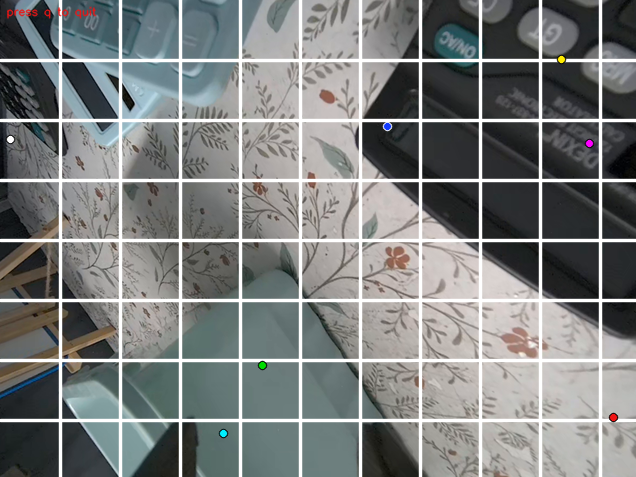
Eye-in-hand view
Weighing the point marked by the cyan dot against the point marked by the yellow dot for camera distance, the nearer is the point marked by the yellow dot.
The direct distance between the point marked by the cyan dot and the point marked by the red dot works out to 20 cm.
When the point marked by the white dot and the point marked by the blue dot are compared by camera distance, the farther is the point marked by the white dot.
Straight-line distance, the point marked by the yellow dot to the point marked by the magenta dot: 3 cm.
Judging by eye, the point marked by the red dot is 20 cm from the camera.
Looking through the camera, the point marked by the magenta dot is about 13 cm away.
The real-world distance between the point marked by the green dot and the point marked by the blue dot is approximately 16 cm.
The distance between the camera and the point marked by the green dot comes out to 23 cm.
